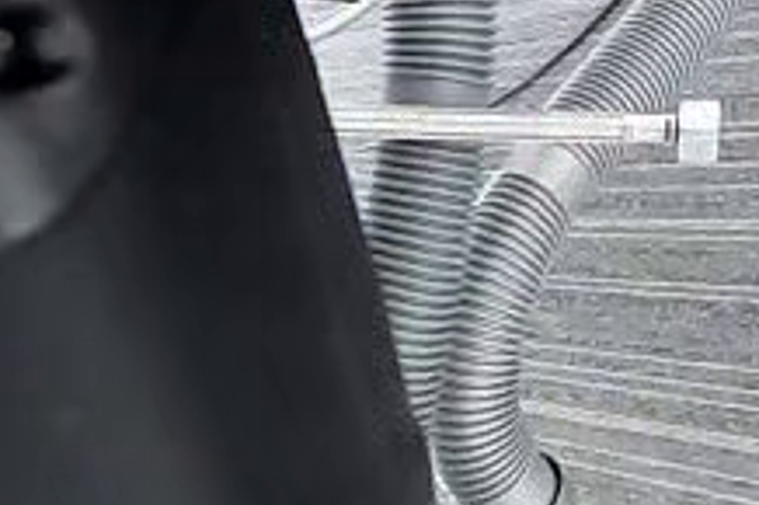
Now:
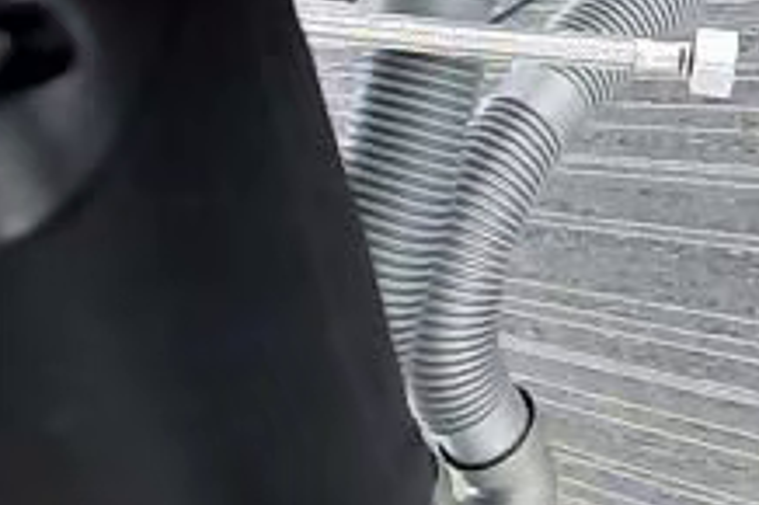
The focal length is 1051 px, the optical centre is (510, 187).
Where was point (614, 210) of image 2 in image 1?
[640, 271]
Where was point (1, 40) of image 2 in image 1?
on the gripper
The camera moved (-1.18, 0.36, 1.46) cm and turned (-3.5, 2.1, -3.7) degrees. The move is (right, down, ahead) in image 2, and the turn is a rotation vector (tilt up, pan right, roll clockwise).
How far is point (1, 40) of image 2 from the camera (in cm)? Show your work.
Same point in image 1: it moves with the camera, so can't triangulate
Depth by eye: about 4.6 cm
